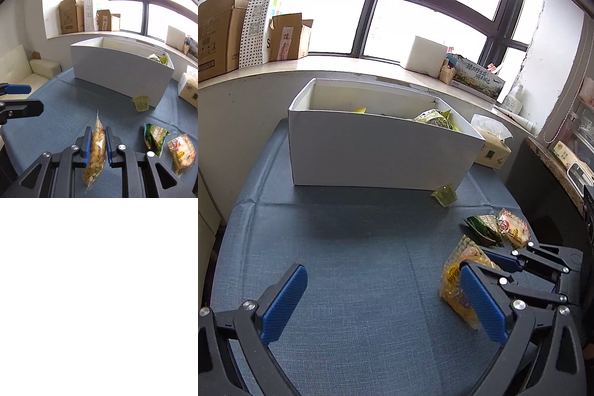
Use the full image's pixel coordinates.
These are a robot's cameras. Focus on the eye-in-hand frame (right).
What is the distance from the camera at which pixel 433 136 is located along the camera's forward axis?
246 millimetres

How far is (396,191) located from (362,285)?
16.3 centimetres

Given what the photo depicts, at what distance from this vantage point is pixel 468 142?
10.37 inches

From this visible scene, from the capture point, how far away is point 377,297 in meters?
0.180

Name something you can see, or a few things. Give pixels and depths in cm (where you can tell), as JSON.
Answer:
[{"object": "bag", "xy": [457, 289]}, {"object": "white box", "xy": [376, 158], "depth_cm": 25.5}]

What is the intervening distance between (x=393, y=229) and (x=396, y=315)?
11.5 cm

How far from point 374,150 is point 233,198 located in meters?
0.669

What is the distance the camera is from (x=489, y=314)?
6.9 cm

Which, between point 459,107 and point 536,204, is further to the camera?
point 536,204

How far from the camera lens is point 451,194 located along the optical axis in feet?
1.006

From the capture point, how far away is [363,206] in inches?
10.32

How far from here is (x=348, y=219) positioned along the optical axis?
0.791 ft

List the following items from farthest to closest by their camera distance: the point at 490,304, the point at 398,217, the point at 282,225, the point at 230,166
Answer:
1. the point at 230,166
2. the point at 398,217
3. the point at 282,225
4. the point at 490,304

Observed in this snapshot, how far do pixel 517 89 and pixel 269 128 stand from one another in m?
0.996

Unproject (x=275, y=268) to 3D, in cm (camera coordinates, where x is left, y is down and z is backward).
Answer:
(13.3, 7.6, -16.5)

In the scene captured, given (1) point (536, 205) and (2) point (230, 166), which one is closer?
(2) point (230, 166)

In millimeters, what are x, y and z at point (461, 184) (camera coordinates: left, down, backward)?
(-137, -29, -376)

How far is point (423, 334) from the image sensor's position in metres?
0.161
